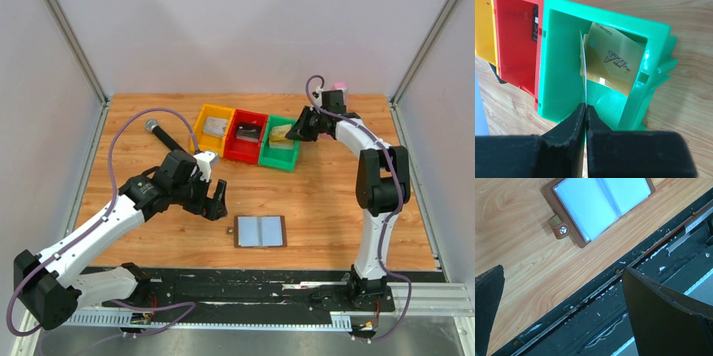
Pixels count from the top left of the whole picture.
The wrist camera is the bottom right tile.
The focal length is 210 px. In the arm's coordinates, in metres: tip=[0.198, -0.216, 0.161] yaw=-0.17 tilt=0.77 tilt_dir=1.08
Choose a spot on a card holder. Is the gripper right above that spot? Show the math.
Card holder: pixel (598, 189)
Where the gripper would land: (530, 240)
Offset right in the picture ≈ 0.097 m
Offset up in the picture ≈ 0.074 m
Picture right, in the arm's axes = (cos(yaw), sin(yaw)) = (cos(-0.17), sin(-0.17)) = (0.986, -0.169)
Picture up, in the arm's axes = (-sin(yaw), cos(yaw)) = (0.169, 0.986)
Move = offset right × picture right + offset up × picture up = 0.097 × (0.986, -0.169) + 0.074 × (0.169, 0.986) = (0.108, 0.057) m
Goal = tip + move = (0.198, -0.216) + (0.108, 0.057) = (0.306, -0.159) m
Distance to move = √(0.108² + 0.057²) = 0.122 m
Lined up (within 0.02 m)? 0.122 ≥ 0.02, so no
